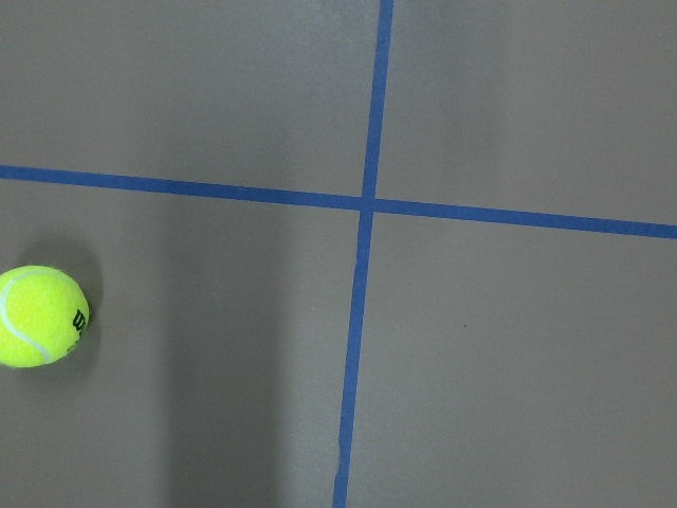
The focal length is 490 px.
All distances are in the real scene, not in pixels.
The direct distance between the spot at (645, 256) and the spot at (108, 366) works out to 41.3 cm.
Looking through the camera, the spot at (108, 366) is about 37.0 cm away.
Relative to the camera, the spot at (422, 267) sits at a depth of 36.7 cm.
